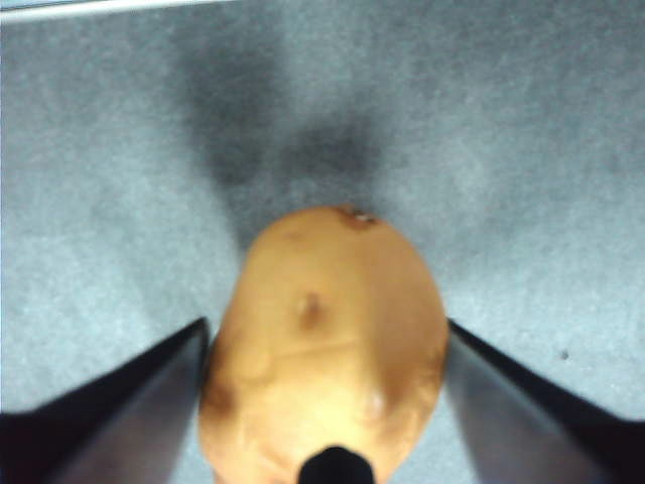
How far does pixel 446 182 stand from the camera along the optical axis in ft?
0.444

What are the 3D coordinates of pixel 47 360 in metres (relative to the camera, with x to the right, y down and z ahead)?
(-0.106, 0.045, 0.171)

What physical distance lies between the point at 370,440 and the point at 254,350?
30 mm

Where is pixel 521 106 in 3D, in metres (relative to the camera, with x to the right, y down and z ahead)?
(0.052, -0.037, 0.125)

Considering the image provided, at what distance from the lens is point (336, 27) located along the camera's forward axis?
0.120 meters

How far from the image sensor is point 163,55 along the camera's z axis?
124 millimetres

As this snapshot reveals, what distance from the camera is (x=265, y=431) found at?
3.73 inches

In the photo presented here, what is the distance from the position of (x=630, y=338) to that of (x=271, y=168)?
132 millimetres

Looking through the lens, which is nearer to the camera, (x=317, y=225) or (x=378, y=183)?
(x=317, y=225)

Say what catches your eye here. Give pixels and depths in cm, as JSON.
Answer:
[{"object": "potato", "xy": [323, 344], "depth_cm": 9.5}]

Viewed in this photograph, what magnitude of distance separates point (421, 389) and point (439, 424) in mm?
83

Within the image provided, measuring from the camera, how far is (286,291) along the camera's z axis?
3.98 inches

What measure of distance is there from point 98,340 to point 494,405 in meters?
0.137

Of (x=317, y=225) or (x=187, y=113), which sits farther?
(x=187, y=113)

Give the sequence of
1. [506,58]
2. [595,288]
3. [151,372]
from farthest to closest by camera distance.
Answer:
[595,288] > [506,58] > [151,372]

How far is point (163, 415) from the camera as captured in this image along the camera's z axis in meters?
0.098

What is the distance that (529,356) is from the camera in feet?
0.522

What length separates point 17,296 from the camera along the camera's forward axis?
0.160 metres
